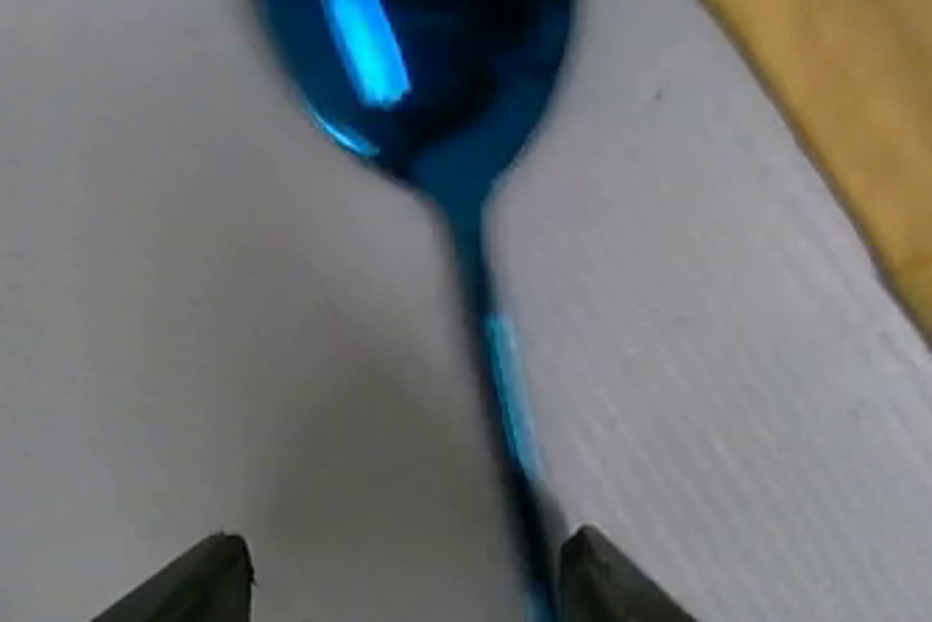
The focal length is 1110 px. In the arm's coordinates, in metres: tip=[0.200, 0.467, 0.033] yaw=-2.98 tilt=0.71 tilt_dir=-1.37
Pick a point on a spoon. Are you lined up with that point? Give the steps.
Spoon: at (478, 302)
Going straight down, the gripper lands at: (405, 540)
Offset right in the picture ≈ 0.011 m
Offset up in the picture ≈ 0.033 m
Picture right, in the arm's axes = (cos(yaw), sin(yaw)) = (cos(-2.98), sin(-2.98)) = (-0.987, -0.161)
Picture up, in the arm's axes = (-sin(yaw), cos(yaw)) = (0.161, -0.987)
Move = offset right × picture right + offset up × picture up = 0.011 × (-0.987, -0.161) + 0.033 × (0.161, -0.987) = (-0.006, -0.034) m
New position = tip + move = (0.200, 0.467) + (-0.006, -0.034) = (0.194, 0.433) m
Distance to move = √((-0.006)² + (-0.034)²) = 0.035 m
Lined up (within 0.02 m)? 0.035 ≥ 0.02, so no
